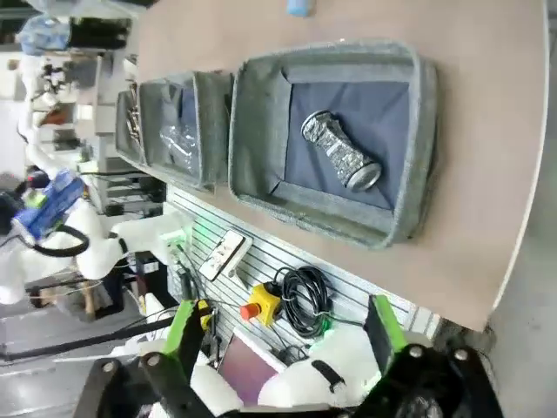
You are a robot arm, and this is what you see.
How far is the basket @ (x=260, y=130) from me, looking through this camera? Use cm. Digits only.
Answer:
49.9
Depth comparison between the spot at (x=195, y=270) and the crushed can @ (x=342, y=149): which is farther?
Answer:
spot at (x=195, y=270)
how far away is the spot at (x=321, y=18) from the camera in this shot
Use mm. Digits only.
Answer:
414
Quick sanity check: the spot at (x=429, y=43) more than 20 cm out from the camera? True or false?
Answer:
True.
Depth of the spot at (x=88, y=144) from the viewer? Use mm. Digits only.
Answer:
2133
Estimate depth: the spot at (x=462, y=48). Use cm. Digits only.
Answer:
28.1
